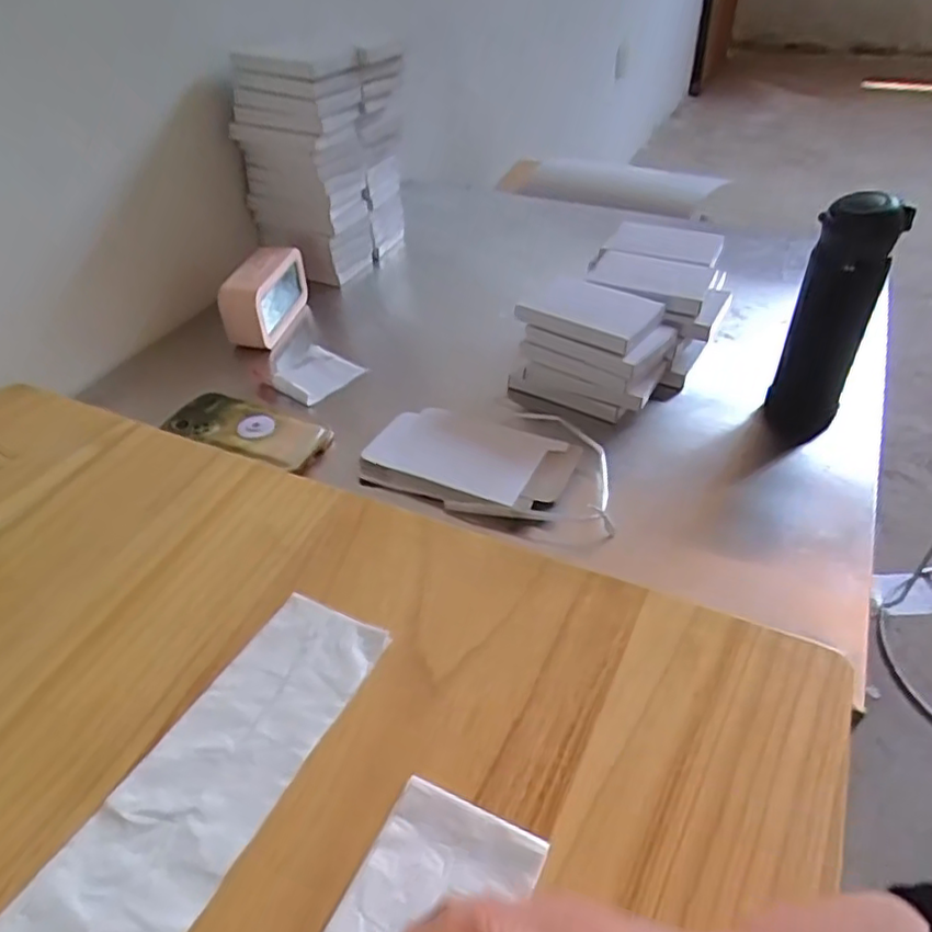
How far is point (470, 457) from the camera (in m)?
0.647
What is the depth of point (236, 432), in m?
0.686
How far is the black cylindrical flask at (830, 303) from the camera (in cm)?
65.7
